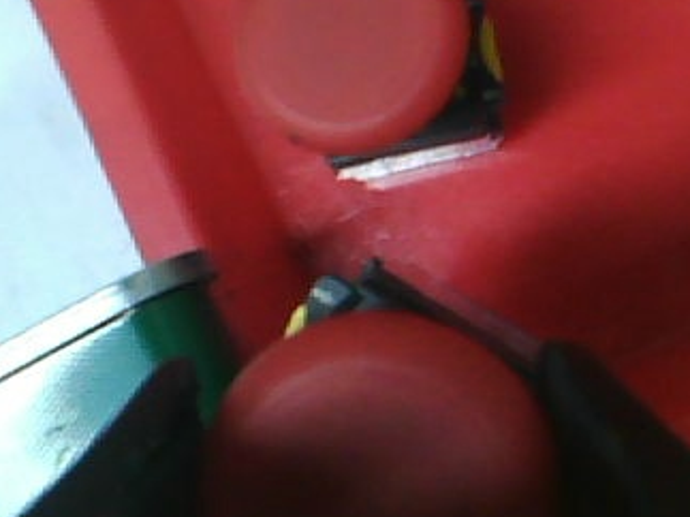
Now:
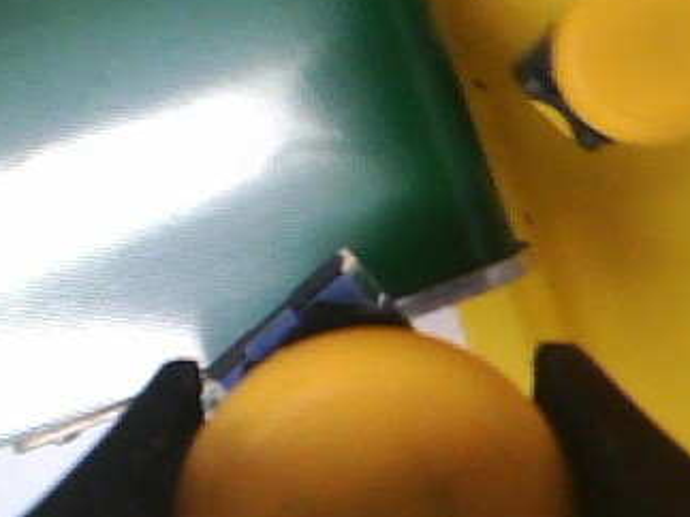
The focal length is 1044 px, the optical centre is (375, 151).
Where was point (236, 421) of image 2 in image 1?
moved
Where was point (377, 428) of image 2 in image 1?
moved
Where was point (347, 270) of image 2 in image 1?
moved
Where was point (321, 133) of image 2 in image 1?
out of view
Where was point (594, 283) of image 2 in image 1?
out of view
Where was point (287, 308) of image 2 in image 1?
moved
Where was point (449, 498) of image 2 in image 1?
moved
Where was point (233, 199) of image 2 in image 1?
out of view
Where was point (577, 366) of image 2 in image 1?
on the gripper
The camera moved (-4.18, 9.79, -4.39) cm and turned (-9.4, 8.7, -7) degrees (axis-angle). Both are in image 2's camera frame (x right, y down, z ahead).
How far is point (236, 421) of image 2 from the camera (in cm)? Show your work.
Same point in image 1: it moved, so can't triangulate
Estimated depth ~ 9.3 cm
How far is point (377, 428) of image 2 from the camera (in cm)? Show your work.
Same point in image 1: it moved, so can't triangulate
Estimated depth ~ 9.1 cm
